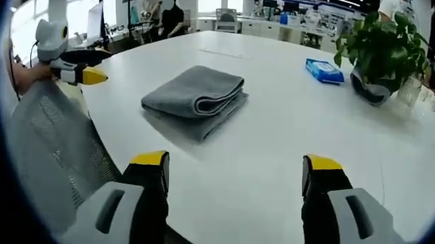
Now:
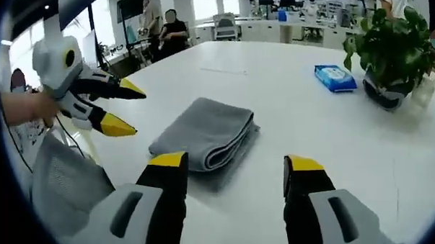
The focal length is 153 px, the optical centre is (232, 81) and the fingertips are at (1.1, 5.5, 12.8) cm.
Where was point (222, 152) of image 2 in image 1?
[211, 102]
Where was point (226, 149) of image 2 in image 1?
[215, 101]
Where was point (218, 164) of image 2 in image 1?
[206, 112]
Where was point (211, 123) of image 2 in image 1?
[203, 83]
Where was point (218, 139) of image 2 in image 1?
[209, 94]
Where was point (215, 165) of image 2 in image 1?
[203, 111]
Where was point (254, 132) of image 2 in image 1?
[242, 97]
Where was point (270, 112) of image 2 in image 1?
[260, 88]
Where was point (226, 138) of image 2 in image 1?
[216, 94]
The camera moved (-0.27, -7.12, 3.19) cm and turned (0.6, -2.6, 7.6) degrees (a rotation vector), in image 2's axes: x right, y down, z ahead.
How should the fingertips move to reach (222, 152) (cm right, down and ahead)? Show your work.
In image 1: (211, 102)
Lens distortion: too large to triangulate
Estimated depth ~ 23.1 cm
Right of the camera ~ -1.6 cm
Down from the camera ~ 11.7 cm
Offset = (right, down, depth) - fingertips = (-1.6, 11.7, 23.1) - (1.1, 5.5, 12.8) = (-2.7, 6.2, 10.3) cm
Is that point where the fingertips would close? no
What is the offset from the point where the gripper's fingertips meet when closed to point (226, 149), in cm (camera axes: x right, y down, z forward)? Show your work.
In image 1: (215, 101)
Lens distortion: too large to triangulate
Estimated depth ~ 23.0 cm
Right of the camera ~ -1.0 cm
Down from the camera ~ 11.1 cm
Offset = (right, down, depth) - fingertips = (-1.0, 11.1, 23.0) - (1.1, 5.5, 12.8) = (-2.1, 5.6, 10.2) cm
Is that point where the fingertips would close? no
